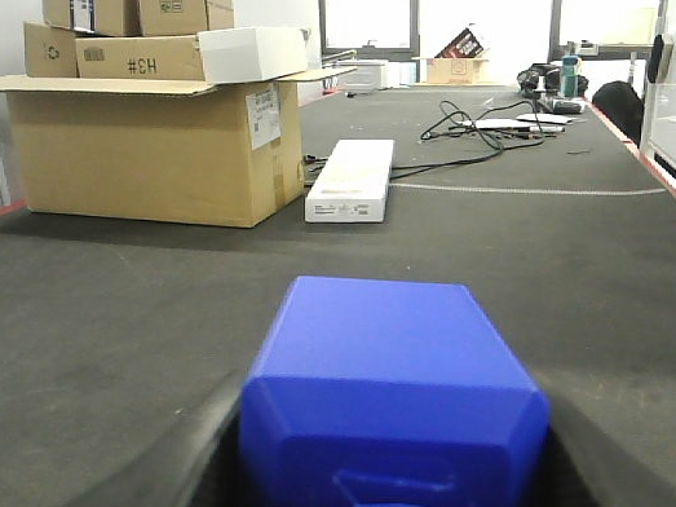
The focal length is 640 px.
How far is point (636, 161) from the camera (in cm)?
157.7
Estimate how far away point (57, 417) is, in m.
0.585
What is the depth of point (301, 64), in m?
1.164
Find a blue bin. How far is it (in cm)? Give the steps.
Pixel: (387, 393)
Opposite edges: (241, 432), (544, 432)
Apparent span = 544 − 241 = 303 px
Real span ≈ 4.5 cm
Depth = focal length × real span / apparent span = 640 × 4.5 / 303 = 9.5 cm
